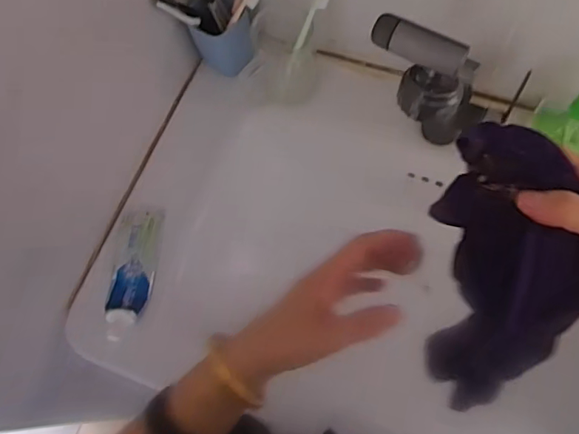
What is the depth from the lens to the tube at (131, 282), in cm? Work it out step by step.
Edges: (144, 207), (118, 341)
True span across the line of sight: about 16.5 cm
Apparent span = sqrt((144 - 118)^2 + (341 - 207)^2) = 136 px
Focal length: about 520 px
Distance = focal length * true span / apparent span = 520 * 16.5 / 136 = 63.1 cm
